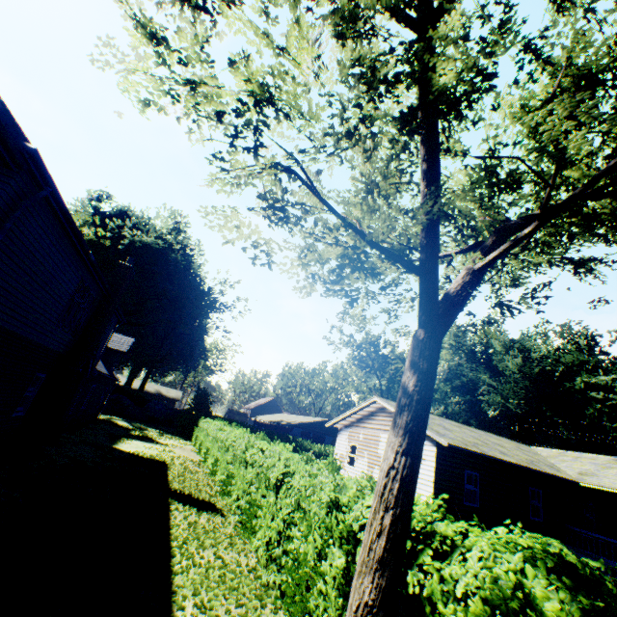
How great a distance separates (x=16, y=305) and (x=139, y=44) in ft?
28.9

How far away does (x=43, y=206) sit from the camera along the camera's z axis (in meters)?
8.16

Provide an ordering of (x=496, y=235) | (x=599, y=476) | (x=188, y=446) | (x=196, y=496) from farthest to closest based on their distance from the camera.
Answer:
1. (x=188, y=446)
2. (x=599, y=476)
3. (x=196, y=496)
4. (x=496, y=235)

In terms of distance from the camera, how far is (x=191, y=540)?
7586 millimetres

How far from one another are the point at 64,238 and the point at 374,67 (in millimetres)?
10470

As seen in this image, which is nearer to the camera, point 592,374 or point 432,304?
point 432,304

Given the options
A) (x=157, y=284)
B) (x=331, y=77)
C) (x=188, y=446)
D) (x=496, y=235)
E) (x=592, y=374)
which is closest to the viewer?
(x=331, y=77)

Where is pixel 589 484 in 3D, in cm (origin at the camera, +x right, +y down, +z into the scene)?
(1563, 978, 1716)

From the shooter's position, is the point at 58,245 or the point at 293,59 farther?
the point at 58,245

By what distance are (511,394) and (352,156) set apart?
72166 mm

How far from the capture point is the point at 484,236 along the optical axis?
11.0ft

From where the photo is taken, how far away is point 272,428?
49.1m

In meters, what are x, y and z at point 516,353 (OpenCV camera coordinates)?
(40.39, 8.71, 59.97)

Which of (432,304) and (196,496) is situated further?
(196,496)

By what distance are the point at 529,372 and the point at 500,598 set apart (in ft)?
230

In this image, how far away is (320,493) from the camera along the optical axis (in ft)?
21.4

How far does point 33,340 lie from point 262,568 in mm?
10114

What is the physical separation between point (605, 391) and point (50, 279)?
73416 millimetres

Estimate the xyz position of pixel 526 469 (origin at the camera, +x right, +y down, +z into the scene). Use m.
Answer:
(12.67, 9.37, 17.91)

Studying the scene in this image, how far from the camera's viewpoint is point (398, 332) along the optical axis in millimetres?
45531

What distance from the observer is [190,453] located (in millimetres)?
20969

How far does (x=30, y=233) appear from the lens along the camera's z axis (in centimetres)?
805

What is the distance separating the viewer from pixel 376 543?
3.81 metres
